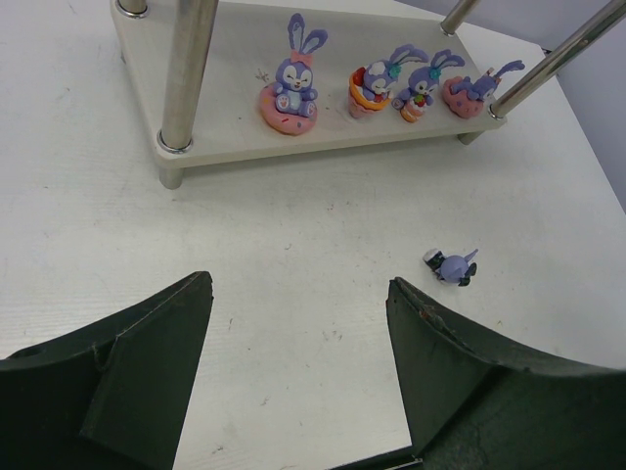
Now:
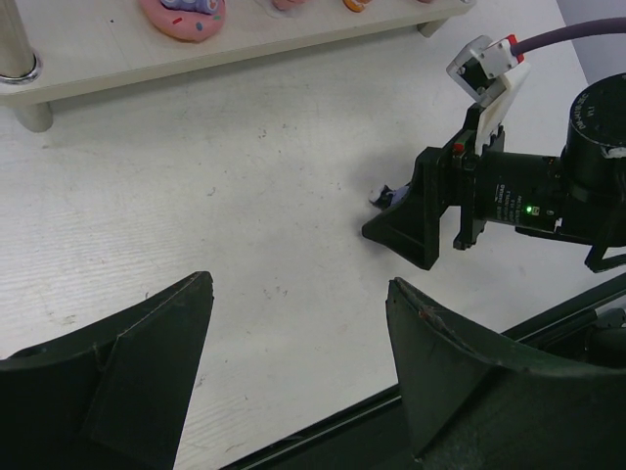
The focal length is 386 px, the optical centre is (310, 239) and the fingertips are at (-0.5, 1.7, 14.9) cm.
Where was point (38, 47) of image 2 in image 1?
[192, 131]
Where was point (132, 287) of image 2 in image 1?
[221, 312]
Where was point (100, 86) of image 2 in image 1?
[225, 159]
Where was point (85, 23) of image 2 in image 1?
[223, 119]
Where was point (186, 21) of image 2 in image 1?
[291, 120]
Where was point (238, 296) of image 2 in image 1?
[301, 333]
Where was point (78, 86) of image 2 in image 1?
[212, 158]
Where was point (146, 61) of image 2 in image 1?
[259, 145]
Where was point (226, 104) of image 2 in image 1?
[304, 182]
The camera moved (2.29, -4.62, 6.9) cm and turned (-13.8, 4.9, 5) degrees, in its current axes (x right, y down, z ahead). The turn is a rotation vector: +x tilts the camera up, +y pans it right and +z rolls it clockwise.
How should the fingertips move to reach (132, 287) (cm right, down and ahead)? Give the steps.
Match in image 1: (221, 312)
Lens distortion: small
Corrected for the turn = (221, 312) rotated by (13.8, -4.9, -5) degrees = (190, 228)
Shift in y = 228 − 287 = -59 px
Pixels from centre = 228 − 239 = -11 px
Depth = (focal length × move down − pixels from centre × move ahead) ÷ shift = (386 × (-4.62) − (-11) × 6.9) ÷ (-59) = (-1783.32 − (-75.9)) ÷ (-59) = -1707.42 ÷ (-59) = 28.9 cm
Right of the camera = (x − centre x) × depth ÷ focal length = (132 − 310) × 28.9 ÷ 386 = -13.3 cm
Down from the camera = (y − centre y) × depth ÷ focal length = (287 − 239) × 28.9 ÷ 386 = 3.6 cm
Offset = (right, down, depth) − fingertips = (-13.3, 3.6, 28.9) − (-0.5, 1.7, 14.9) = (-12.8, 1.9, 14.0) cm
If I closed now, would that point be between the fingertips? no
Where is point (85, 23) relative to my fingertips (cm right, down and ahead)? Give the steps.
Match in image 1: (223, 119)
Lens distortion: small
Corrected for the turn = (223, 119) rotated by (13.8, -4.9, -5) degrees = (159, 13)
Shift in x = 159 − 85 = 74 px
Pixels from centre = 159 − 310 = -151 px
Depth = (focal length × move right − pixels from centre × move ahead) ÷ shift = (386 × 2.29 − (-151) × 6.9) ÷ 74 = (883.94 − (-1041.9)) ÷ 74 = 1925.84 ÷ 74 = 26.0 cm
Right of the camera ≈ -15.5 cm
Down from the camera ≈ -14.8 cm
Offset = (right, down, depth) − fingertips = (-15.5, -14.8, 26.0) − (-0.5, 1.7, 14.9) = (-15.0, -16.5, 11.1) cm
If I closed now, would that point be between the fingertips? no
